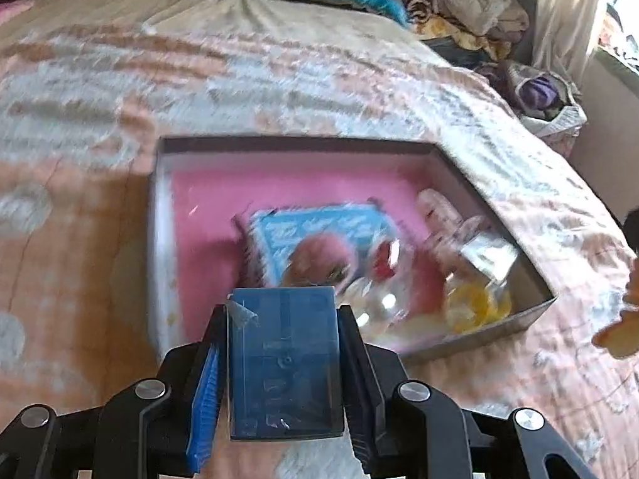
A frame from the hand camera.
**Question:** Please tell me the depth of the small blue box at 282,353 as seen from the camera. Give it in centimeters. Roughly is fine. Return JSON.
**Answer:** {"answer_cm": 9}

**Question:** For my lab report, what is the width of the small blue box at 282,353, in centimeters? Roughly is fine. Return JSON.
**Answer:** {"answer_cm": 3}

